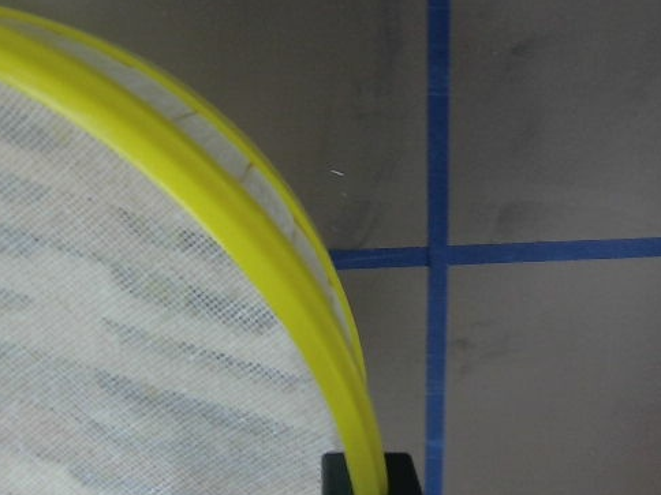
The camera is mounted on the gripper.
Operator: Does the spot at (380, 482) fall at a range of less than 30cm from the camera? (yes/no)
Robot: yes
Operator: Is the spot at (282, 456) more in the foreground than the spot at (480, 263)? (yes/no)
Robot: yes
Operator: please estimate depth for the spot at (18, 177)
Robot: Seen from the camera, the spot at (18, 177) lies at a depth of 14.4cm.
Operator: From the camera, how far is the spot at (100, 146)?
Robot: From where the picture was taken, the spot at (100, 146) is about 14.1cm away.
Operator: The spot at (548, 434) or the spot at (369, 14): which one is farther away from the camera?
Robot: Of the spot at (548, 434) and the spot at (369, 14), the one farther from the camera is the spot at (548, 434).
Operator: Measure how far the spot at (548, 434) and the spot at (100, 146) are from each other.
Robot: The estimated distance from the spot at (100, 146) to the spot at (548, 434) is 28.5cm.
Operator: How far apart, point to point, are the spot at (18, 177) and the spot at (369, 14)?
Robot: The actual distance between the spot at (18, 177) and the spot at (369, 14) is close to 18.3cm.
